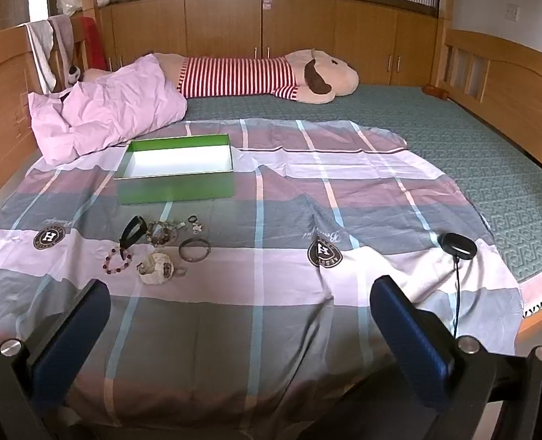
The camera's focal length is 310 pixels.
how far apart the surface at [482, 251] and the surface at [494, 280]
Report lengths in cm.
7.4 centimeters.
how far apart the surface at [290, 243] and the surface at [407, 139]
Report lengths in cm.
68.9 centimeters.
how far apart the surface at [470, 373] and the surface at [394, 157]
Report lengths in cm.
93.0 centimeters.
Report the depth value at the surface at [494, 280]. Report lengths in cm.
51.8 centimeters.
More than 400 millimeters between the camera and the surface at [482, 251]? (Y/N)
Y.
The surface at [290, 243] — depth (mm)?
608 millimeters.
